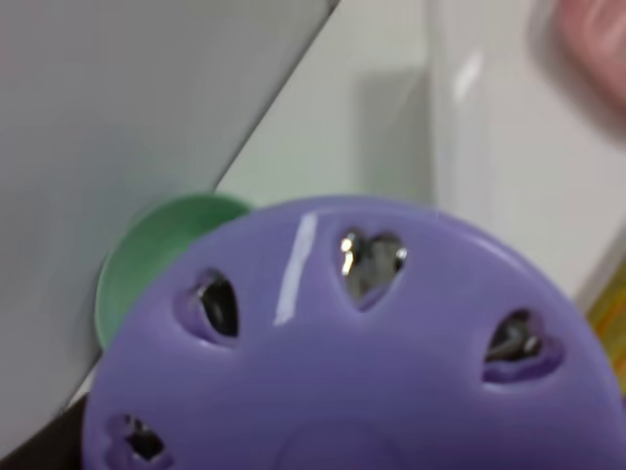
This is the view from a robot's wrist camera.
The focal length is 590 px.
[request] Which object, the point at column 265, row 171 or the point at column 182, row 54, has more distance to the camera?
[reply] The point at column 265, row 171 sits farther back.
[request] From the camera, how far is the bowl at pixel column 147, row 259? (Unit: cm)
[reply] The depth is 38.0 centimeters.
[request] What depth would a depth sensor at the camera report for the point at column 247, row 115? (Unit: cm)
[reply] Approximately 40.5 centimeters.
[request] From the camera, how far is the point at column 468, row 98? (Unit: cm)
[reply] 38.2 centimeters, roughly.
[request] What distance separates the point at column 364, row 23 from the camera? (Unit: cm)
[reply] 42.7 centimeters, roughly.
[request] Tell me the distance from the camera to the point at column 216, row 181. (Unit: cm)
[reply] 41.0 centimeters or so.
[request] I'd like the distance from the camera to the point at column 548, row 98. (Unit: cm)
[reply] Depth: 38.1 centimeters.
